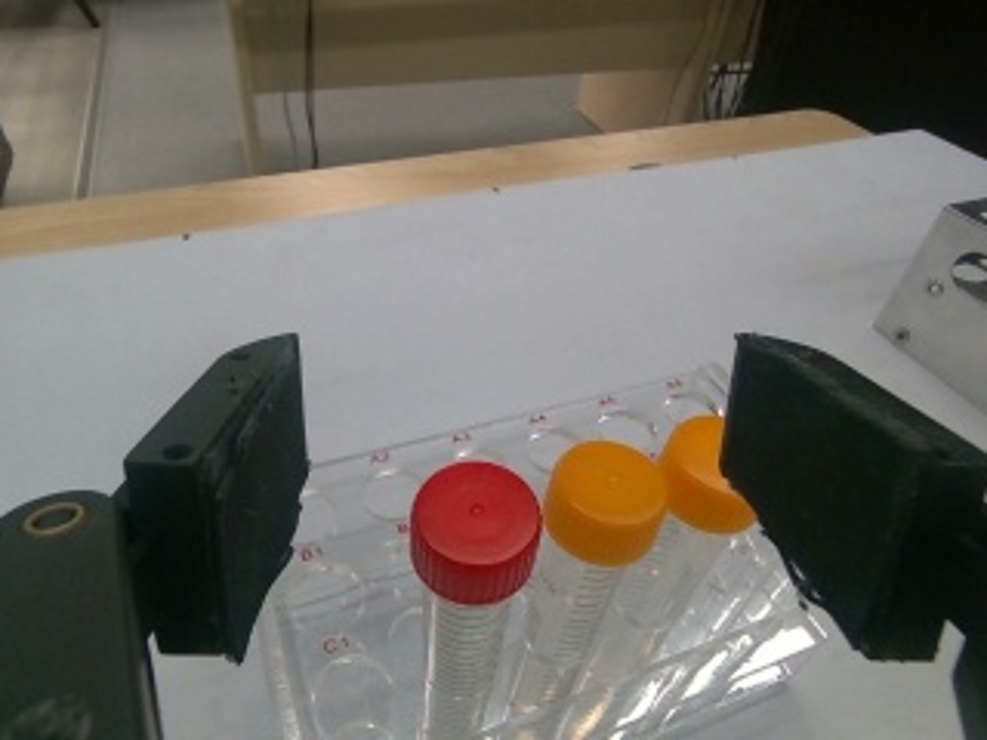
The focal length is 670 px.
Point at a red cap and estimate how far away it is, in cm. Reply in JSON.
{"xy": [476, 519], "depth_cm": 10.3}
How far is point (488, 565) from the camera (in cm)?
9.8
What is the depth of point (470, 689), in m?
0.136
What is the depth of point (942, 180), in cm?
49.1
